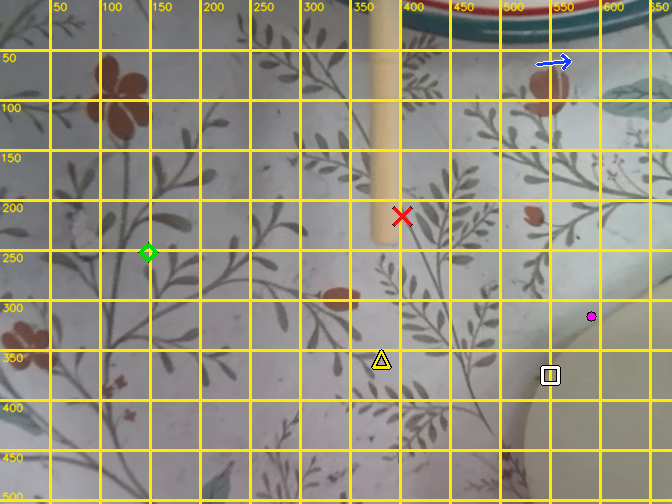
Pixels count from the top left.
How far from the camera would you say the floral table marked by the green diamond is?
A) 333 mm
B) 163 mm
B)
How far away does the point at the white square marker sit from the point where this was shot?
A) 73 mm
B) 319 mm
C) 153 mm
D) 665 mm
C)
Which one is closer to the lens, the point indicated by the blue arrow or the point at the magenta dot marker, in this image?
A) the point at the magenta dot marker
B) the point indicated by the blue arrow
B)
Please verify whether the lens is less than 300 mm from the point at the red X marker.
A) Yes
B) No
A)
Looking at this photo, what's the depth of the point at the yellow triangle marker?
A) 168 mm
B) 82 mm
A)
